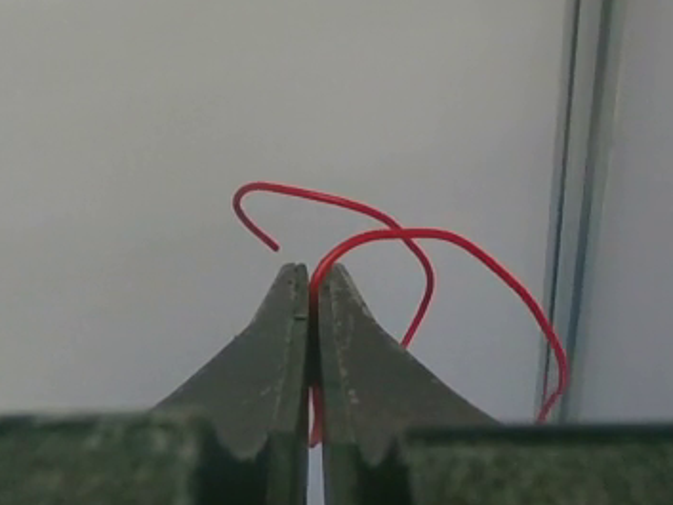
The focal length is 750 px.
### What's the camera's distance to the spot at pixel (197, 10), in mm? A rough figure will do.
approximately 464 mm

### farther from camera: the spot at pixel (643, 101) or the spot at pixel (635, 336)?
the spot at pixel (635, 336)

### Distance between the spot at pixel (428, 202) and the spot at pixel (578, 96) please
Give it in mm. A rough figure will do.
approximately 139 mm

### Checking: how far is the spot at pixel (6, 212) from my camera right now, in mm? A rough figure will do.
approximately 513 mm

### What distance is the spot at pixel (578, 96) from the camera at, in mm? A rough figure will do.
approximately 545 mm

